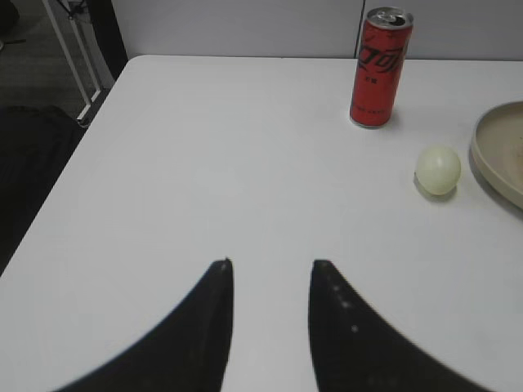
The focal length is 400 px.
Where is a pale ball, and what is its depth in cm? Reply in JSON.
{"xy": [439, 171], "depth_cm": 40.4}
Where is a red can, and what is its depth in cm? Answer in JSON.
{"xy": [382, 67], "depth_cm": 45.9}
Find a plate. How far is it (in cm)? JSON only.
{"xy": [498, 159], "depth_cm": 45.1}
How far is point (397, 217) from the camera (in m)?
0.411
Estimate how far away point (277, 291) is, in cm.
36.2
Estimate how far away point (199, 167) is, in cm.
48.0
